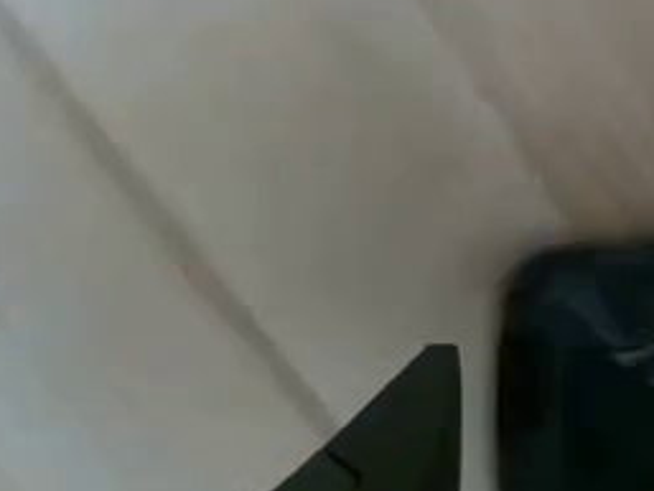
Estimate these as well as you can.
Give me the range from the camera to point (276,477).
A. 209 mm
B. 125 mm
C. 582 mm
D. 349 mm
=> B
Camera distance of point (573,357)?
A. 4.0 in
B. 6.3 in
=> A
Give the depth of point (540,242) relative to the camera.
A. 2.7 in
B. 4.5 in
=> B
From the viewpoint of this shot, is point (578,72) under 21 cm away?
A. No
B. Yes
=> B
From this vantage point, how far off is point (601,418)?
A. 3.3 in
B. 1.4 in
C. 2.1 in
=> A
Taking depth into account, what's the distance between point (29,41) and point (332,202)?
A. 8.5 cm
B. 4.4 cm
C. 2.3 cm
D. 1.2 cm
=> B
